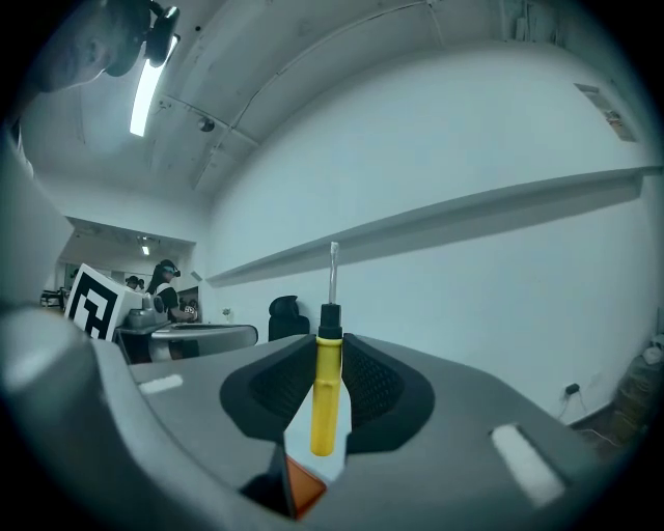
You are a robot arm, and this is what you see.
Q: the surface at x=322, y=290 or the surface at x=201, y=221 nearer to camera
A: surface at x=322, y=290
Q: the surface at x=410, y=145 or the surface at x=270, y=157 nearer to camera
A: surface at x=410, y=145
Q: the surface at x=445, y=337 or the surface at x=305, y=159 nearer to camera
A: surface at x=445, y=337
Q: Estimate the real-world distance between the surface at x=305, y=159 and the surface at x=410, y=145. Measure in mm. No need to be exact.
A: 759
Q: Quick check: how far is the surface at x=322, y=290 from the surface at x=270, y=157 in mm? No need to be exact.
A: 1448
